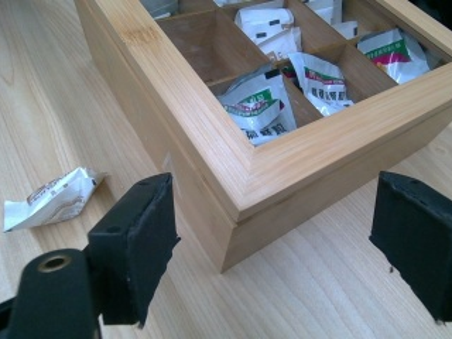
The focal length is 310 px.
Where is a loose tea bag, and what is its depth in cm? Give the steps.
Location: (51, 197)
Edges: (45, 184), (62, 221)
Apparent size = √((62 - 45)² + (221 - 184)²) = 41 px
Physical size ≈ 2.5 cm
Depth = focal length × physical size / apparent size = 310 × 2.5 / 41 = 18.9 cm
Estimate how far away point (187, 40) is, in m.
0.227
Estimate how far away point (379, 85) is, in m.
0.215
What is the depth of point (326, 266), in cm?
20.7
